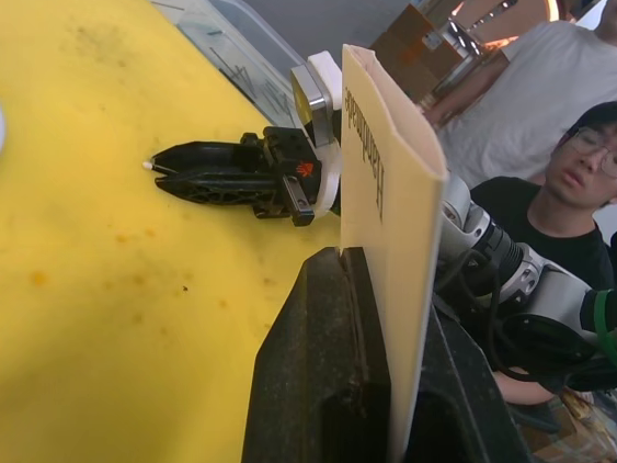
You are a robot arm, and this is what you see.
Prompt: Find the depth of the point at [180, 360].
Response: Around 0.193 m

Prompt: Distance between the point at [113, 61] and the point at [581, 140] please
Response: Around 0.905 m

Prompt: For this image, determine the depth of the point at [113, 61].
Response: Around 0.313 m

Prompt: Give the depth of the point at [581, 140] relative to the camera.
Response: Around 0.874 m

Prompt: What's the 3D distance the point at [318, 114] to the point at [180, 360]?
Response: Around 0.156 m

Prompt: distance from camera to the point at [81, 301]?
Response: Around 0.179 m

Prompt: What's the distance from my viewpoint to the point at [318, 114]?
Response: Around 0.259 m

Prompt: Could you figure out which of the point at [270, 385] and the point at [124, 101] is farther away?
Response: The point at [124, 101]

